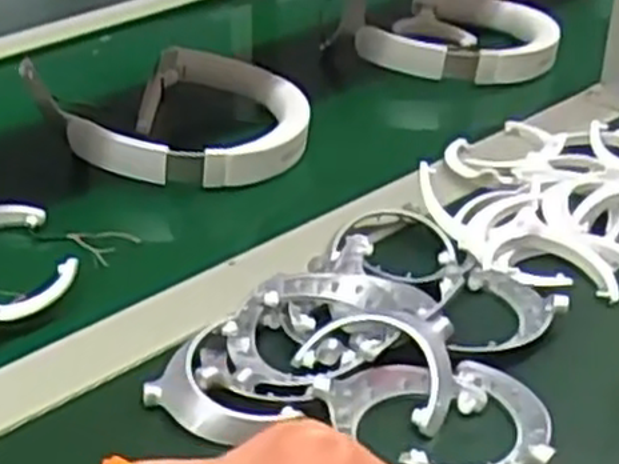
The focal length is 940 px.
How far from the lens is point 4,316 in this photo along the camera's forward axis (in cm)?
47.7

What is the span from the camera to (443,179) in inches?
24.20

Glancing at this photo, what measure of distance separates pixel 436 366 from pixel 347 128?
1.271 feet

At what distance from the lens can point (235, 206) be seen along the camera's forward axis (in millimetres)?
632

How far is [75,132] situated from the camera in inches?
24.52

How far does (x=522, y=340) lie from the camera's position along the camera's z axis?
1.519 ft

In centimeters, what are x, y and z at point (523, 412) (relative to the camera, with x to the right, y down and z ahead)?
(9.4, 8.0, 42.6)

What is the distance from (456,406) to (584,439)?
0.180 feet

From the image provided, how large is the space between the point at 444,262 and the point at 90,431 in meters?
0.22

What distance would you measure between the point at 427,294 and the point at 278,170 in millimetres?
179

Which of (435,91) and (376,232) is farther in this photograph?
(435,91)

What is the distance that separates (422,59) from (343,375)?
38.0 centimetres

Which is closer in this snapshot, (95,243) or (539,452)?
(539,452)

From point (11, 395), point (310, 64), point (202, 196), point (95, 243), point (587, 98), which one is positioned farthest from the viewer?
point (310, 64)

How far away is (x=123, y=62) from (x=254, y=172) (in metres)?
0.31

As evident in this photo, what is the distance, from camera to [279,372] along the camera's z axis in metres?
0.44

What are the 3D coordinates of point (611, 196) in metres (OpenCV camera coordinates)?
(0.169, -0.020, 0.550)

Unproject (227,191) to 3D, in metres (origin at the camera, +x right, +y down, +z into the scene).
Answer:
(-0.054, -0.027, 0.619)

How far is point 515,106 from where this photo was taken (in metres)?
0.78

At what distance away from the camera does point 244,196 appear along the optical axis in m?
0.63

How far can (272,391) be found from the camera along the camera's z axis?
42.8 cm

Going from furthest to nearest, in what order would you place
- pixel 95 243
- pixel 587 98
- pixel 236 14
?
pixel 236 14, pixel 587 98, pixel 95 243

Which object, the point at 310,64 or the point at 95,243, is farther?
the point at 310,64
